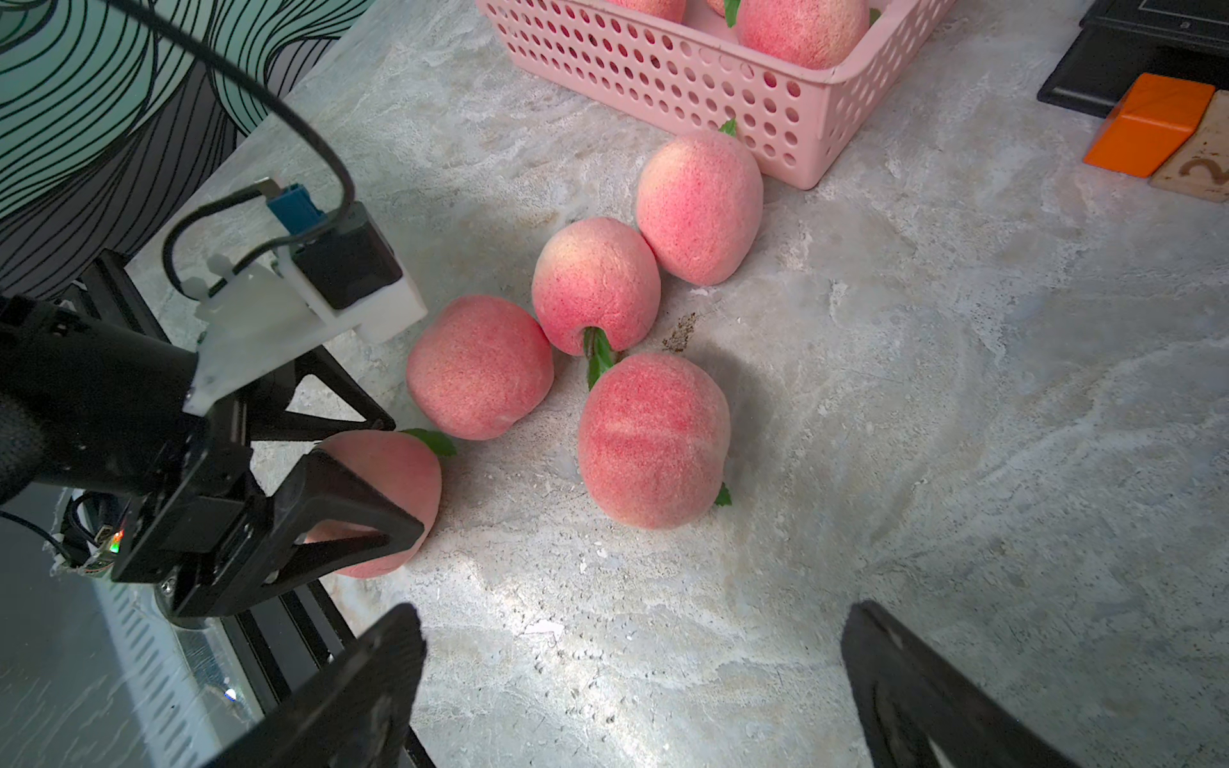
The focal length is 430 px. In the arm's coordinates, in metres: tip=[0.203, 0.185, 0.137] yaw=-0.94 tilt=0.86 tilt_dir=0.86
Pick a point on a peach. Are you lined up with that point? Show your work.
Peach: at (655, 420)
Going straight down, the gripper lands at: (693, 588)
Error right in the image ≈ -0.005 m
Error up in the image ≈ 0.064 m
Image right, in the arm's axes = (cos(yaw), sin(yaw)) = (cos(-0.94), sin(-0.94)) = (0.590, -0.808)
Image up, in the arm's axes = (-sin(yaw), cos(yaw)) = (0.808, 0.590)
Move = error right × image right + error up × image up = -0.005 × (0.590, -0.808) + 0.064 × (0.808, 0.590) = (0.049, 0.042) m
Goal = tip + move = (0.203, 0.185) + (0.049, 0.042) = (0.252, 0.227) m
Length of the move = √(0.049² + 0.042²) = 0.065 m
Lined up (within 0.02 m)? 0.065 ≥ 0.02, so no
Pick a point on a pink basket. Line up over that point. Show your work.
Pink basket: at (672, 73)
Going straight down, the gripper lands at: (693, 588)
Error right in the image ≈ 0.006 m, ignoring height (the point only appears left of the landing spot because of the viewpoint)
Error up in the image ≈ 0.285 m
Image right, in the arm's axes = (cos(yaw), sin(yaw)) = (cos(-0.94), sin(-0.94)) = (0.590, -0.808)
Image up, in the arm's axes = (-sin(yaw), cos(yaw)) = (0.808, 0.590)
Move = error right × image right + error up × image up = 0.006 × (0.590, -0.808) + 0.285 × (0.808, 0.590) = (0.234, 0.163) m
Goal = tip + move = (0.203, 0.185) + (0.234, 0.163) = (0.437, 0.348) m
Length of the move = √(0.234² + 0.163²) = 0.285 m
Lined up before the move (within 0.02 m)? 0.285 ≥ 0.02, so no
